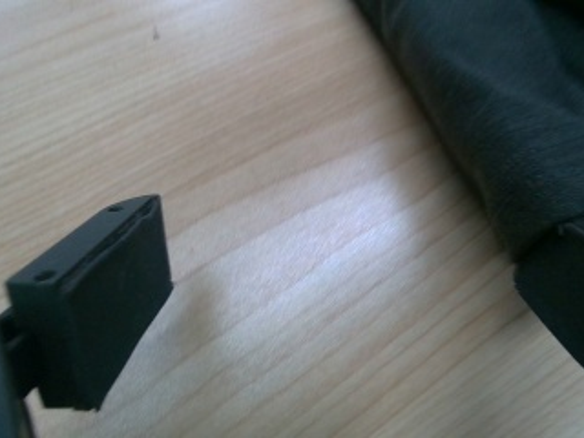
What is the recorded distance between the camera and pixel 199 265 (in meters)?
0.120

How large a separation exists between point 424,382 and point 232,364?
5.3 cm

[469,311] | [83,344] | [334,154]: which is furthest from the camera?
[334,154]

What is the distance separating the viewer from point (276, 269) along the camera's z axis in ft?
0.389

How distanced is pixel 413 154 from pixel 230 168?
6.2 centimetres

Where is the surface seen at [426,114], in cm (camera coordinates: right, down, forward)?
(4.8, -3.8, 13.9)

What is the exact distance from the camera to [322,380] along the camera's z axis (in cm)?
10.7

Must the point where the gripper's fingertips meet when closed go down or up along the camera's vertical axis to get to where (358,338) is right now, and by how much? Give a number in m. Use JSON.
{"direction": "down", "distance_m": 0.027}

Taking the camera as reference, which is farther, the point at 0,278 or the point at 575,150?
the point at 0,278

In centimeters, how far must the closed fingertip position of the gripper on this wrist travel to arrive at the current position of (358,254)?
1.0

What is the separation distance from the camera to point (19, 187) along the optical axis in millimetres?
131

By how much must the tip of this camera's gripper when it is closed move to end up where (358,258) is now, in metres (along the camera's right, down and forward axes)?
(0.003, 0.005, 0.008)

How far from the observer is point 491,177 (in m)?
0.097

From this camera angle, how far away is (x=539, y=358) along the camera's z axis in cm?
10.8

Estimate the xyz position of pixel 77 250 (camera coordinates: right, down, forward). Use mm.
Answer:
(-37, 6, 71)

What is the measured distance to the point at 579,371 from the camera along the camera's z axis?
0.348ft

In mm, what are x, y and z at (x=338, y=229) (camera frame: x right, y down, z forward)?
(15, 3, 123)

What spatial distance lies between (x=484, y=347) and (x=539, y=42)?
100mm

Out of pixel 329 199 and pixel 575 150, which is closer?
pixel 575 150

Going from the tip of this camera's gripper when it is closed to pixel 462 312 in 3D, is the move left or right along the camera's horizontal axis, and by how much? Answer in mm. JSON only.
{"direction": "right", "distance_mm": 33}

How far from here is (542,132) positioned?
0.094m

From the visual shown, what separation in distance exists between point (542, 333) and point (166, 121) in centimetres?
13.8

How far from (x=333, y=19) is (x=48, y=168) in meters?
0.118

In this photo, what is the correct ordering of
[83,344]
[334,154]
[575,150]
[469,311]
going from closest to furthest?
[83,344] → [575,150] → [469,311] → [334,154]

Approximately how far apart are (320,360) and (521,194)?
0.220ft

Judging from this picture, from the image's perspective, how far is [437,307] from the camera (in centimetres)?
11.3

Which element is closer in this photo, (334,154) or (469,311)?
(469,311)
